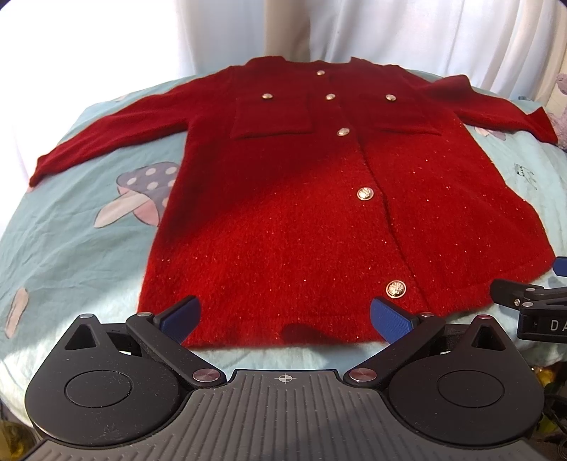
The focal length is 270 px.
The depth of point (327, 91) is 40.7 cm.
The depth of point (192, 91) is 42.2 cm.
The depth of point (135, 120) is 38.9 cm.
The depth of point (280, 34) is 45.2 cm.
The depth of point (78, 147) is 37.1 cm.
The depth of point (212, 361) is 19.0 cm.
The camera is separated from point (199, 374) by 6.0 cm.
The real-world distance between point (280, 34) and point (199, 374) is approximately 60.3 cm.
